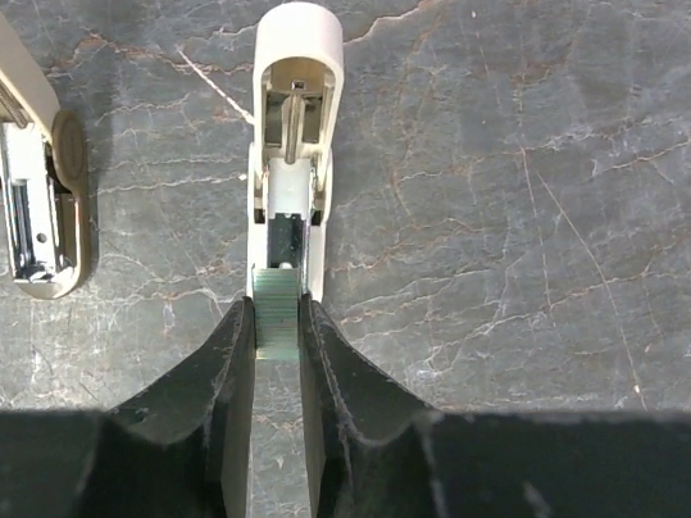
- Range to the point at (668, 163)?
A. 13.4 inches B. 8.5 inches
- B
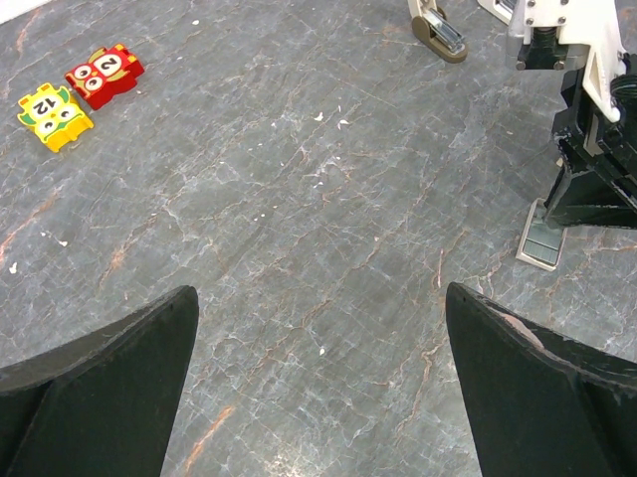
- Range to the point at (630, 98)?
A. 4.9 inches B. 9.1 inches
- B
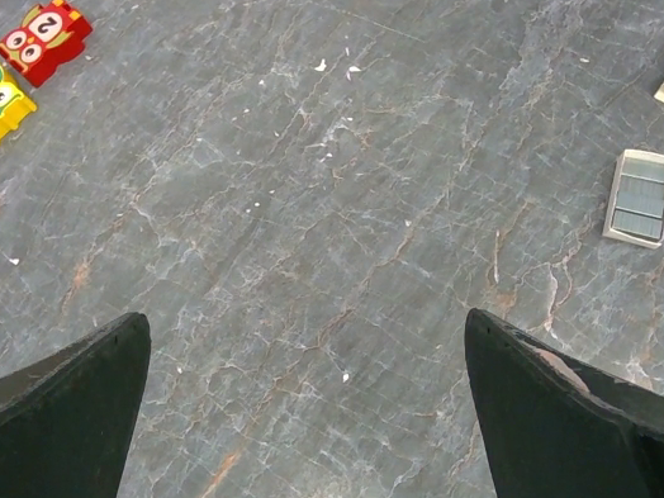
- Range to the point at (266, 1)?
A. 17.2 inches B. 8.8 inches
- A
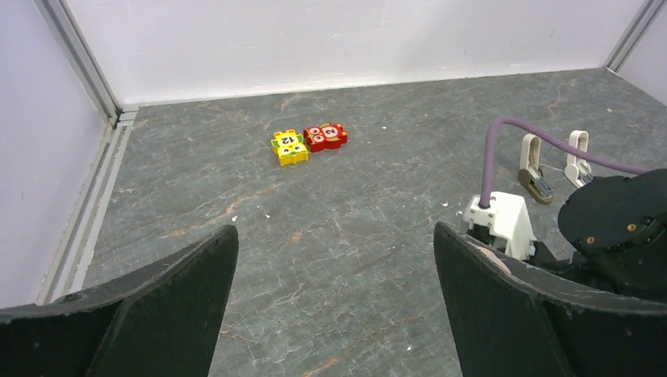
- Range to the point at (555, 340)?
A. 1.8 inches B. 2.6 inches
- B
